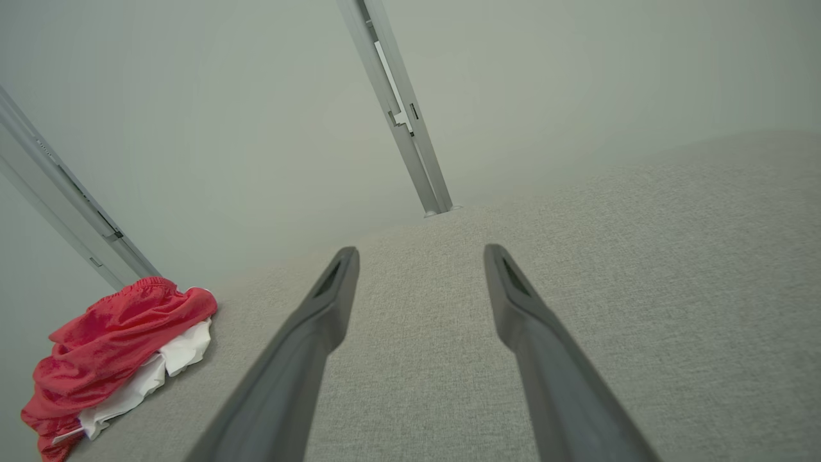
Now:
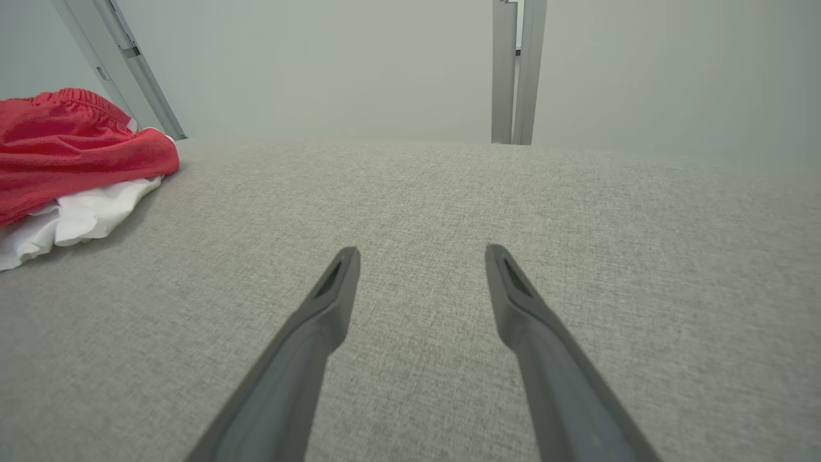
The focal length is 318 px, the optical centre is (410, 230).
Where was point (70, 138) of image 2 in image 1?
[157, 308]
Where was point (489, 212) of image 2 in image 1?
[420, 262]
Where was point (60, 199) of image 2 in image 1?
[160, 348]
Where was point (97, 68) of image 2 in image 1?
[90, 258]
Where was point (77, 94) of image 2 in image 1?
[149, 280]
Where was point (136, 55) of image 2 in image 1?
[119, 238]
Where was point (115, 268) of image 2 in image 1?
[219, 372]
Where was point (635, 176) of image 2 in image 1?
[491, 215]
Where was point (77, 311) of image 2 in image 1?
[211, 400]
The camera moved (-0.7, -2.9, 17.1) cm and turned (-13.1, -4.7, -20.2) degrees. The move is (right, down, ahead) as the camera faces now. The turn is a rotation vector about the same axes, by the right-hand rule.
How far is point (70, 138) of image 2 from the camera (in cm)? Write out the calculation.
Match in image 1: (157, 308)
Lens distortion: too large to triangulate
Depth by eye ≈ 24.3 cm
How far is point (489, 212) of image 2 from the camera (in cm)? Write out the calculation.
Match in image 1: (420, 262)
Lens distortion: small
Corrected for the turn = (420, 262) rotated by (13.1, 4.7, 20.2) degrees = (447, 197)
Shift in x = 447 - 489 = -42 px
Pixels from centre = 447 - 410 = 37 px
Depth = (focal length · move right - pixels from centre · move ahead) / shift = (318 · (-0.7) - 37 · 17.1) / (-42) = (-222.6 - 632.7) / (-42) = -855.3 / (-42) = 20.4 cm
